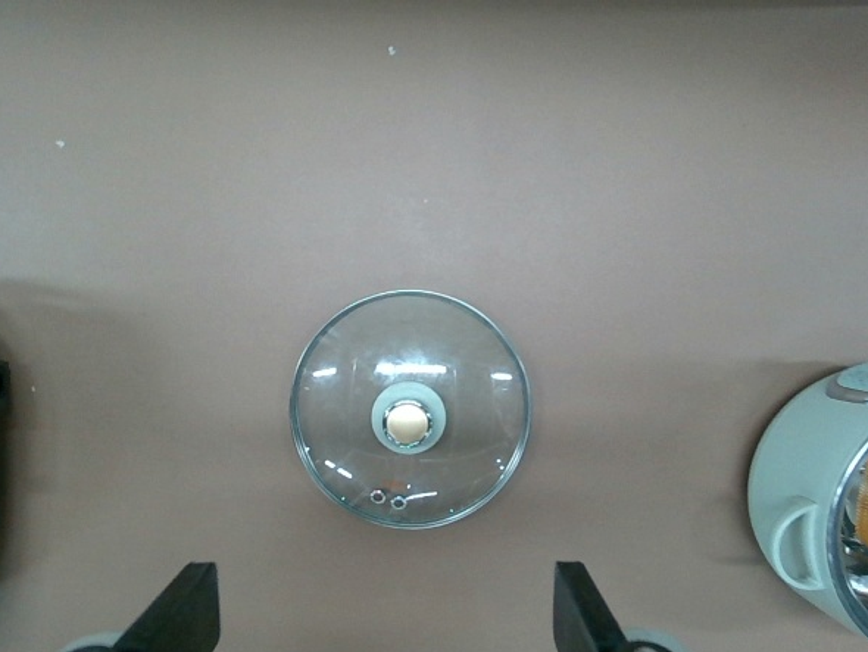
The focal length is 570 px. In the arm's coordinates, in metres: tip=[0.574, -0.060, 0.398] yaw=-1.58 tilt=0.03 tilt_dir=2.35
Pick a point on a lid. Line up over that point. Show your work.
Lid: at (411, 393)
Spot straight below the gripper: (423, 377)
Offset right in the image: about -0.011 m
Offset up in the image: about -0.012 m
Image right, in the arm's axes = (cos(yaw), sin(yaw)) = (cos(-1.58), sin(-1.58)) = (-0.009, -1.000)
Image up, in the arm's axes = (-sin(yaw), cos(yaw)) = (1.000, -0.009)
Move = offset right * image right + offset up * image up = -0.011 * (-0.009, -1.000) + (-0.012) * (1.000, -0.009) = (-0.012, 0.011) m
Target = tip + move = (0.574, -0.060) + (-0.012, 0.011) = (0.562, -0.049) m
Distance to move = sqrt((-0.012)^2 + 0.011^2) = 0.016 m
Lined up before moving (within 0.02 m)? 0.016 < 0.02, so yes
